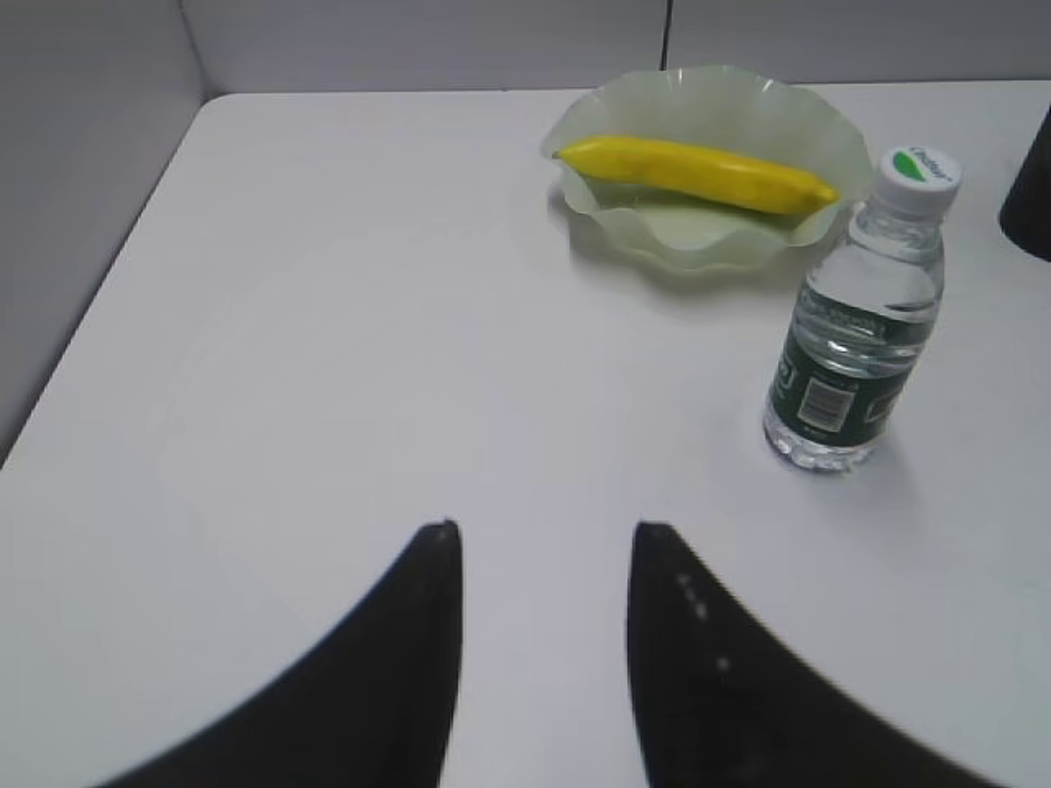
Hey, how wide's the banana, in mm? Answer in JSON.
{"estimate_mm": 32}

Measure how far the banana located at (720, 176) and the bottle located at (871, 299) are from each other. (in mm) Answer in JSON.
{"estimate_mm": 229}

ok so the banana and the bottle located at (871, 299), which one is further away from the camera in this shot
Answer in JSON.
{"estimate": "banana"}

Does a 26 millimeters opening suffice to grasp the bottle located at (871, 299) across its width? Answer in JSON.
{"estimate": false}

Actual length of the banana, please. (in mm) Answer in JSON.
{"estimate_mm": 183}

